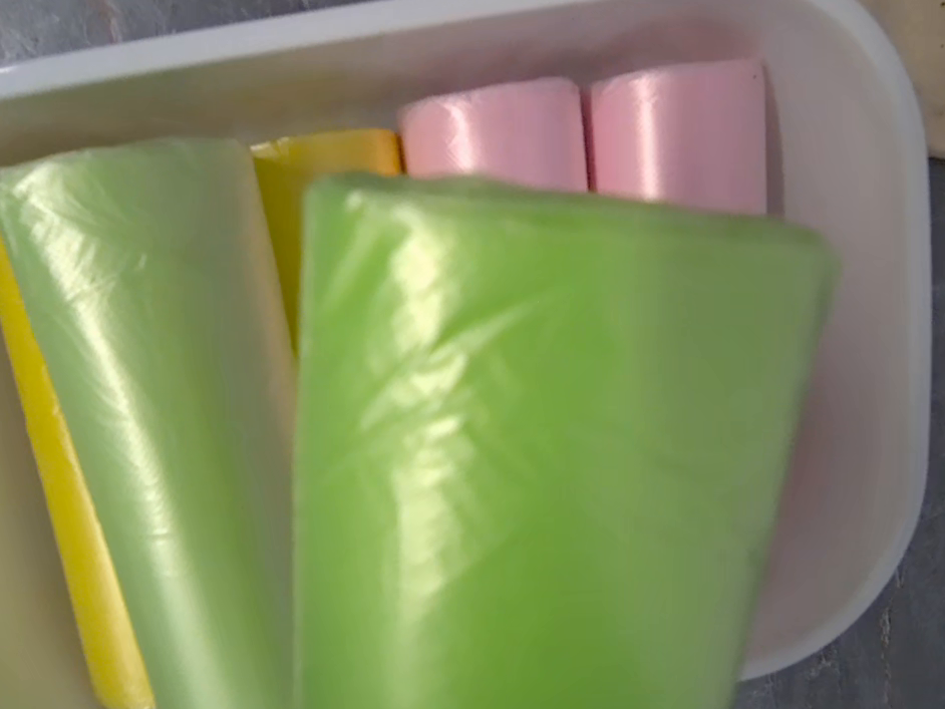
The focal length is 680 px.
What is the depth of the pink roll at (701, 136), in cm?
15.8
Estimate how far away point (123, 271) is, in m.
0.123
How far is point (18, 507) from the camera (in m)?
0.175
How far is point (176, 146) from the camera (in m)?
0.126
